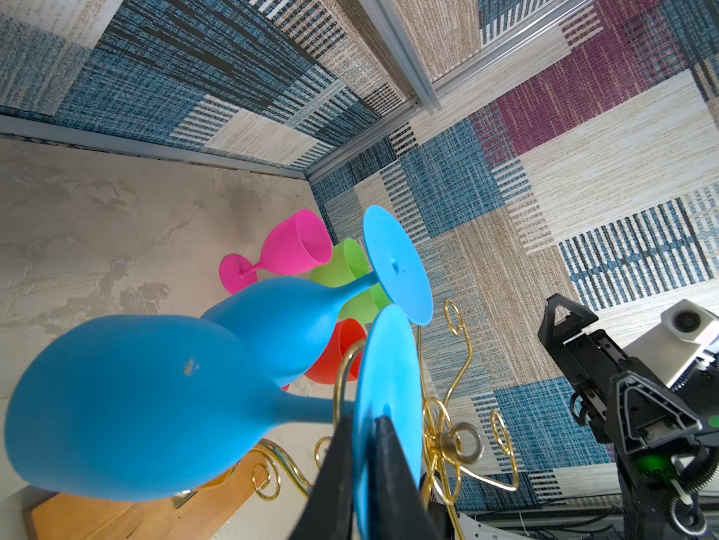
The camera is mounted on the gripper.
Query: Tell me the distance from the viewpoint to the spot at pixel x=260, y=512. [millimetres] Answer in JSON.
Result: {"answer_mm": 421}
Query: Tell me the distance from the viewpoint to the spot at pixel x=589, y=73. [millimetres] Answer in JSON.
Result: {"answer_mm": 595}
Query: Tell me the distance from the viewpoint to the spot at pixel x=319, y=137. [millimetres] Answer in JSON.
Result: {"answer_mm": 730}
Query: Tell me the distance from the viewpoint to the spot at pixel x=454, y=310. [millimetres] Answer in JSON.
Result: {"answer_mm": 758}
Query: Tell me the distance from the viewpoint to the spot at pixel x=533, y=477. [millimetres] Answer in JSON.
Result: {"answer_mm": 781}
